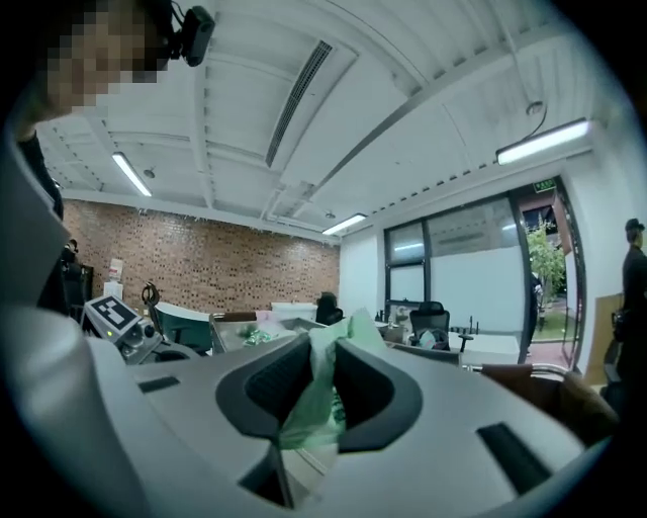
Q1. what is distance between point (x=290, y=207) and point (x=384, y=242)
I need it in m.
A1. 2.25 m

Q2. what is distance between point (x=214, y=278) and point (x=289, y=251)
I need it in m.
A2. 1.83 m

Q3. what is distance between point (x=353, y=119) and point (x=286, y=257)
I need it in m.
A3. 3.12 m

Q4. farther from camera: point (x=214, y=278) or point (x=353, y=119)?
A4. point (x=214, y=278)

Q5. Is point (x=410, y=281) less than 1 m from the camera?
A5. nope

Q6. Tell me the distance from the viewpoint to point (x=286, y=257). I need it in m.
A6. 3.68 m

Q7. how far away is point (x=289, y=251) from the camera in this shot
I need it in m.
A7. 3.74 m

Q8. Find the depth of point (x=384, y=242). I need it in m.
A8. 3.33 m

